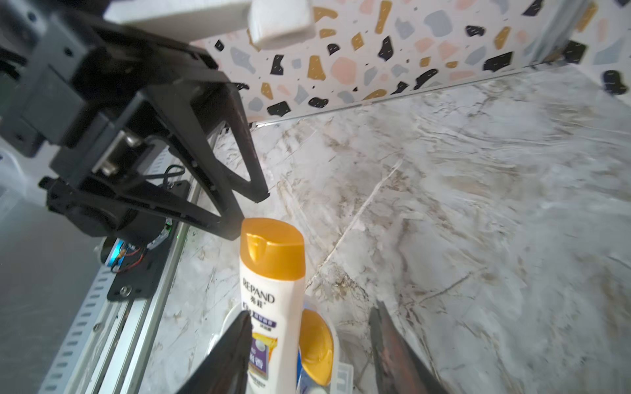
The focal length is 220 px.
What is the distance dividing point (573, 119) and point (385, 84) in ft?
1.048

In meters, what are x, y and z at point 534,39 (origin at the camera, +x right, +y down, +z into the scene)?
(0.453, -0.294, 0.448)

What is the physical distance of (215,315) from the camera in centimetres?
28.4

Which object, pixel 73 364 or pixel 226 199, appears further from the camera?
pixel 73 364

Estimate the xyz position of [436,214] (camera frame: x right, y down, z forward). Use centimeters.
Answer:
(17.1, 2.4, 30.0)

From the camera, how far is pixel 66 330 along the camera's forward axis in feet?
1.016

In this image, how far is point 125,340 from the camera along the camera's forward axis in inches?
11.30

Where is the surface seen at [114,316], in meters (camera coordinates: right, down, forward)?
(-0.273, 0.157, 0.307)

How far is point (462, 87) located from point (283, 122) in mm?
362

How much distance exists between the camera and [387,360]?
0.075m

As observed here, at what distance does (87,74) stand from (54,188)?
0.250 m

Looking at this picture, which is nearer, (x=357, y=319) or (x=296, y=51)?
(x=357, y=319)

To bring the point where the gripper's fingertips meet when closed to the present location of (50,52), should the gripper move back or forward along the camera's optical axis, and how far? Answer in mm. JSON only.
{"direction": "back", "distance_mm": 20}

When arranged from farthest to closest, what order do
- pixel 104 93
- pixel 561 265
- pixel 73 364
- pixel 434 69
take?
pixel 434 69 > pixel 73 364 > pixel 561 265 > pixel 104 93

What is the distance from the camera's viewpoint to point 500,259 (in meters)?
0.256

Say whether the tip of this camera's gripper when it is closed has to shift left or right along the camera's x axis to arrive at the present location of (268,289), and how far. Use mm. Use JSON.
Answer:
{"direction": "left", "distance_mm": 22}

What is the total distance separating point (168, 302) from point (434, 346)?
333mm

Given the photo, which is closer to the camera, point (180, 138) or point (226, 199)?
point (180, 138)

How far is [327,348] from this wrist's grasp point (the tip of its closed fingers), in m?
0.064

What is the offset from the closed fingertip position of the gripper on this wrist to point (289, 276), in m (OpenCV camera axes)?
(-0.011, -0.013, 0.015)

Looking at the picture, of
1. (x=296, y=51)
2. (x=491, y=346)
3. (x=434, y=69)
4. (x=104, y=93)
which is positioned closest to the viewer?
(x=104, y=93)

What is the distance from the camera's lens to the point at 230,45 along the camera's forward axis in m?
0.451

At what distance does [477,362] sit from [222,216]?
26.6cm

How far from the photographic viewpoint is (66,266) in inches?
14.70

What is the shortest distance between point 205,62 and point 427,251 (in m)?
0.291

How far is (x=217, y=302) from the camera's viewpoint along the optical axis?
0.958 feet

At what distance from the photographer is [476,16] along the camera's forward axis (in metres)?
0.419
